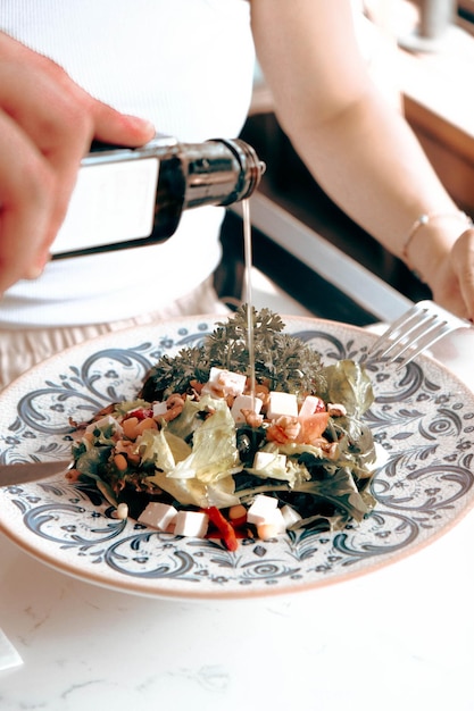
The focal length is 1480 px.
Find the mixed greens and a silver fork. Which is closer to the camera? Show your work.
Mixed greens: at (238, 435), depth ≈ 84.8 cm
Silver fork: at (415, 333), depth ≈ 96.5 cm
Depths: 84.8 < 96.5
Closer: mixed greens
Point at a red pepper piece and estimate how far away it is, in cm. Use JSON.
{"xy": [223, 527], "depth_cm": 80.3}
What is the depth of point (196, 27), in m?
1.04
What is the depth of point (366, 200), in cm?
115.6
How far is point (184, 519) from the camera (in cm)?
79.8
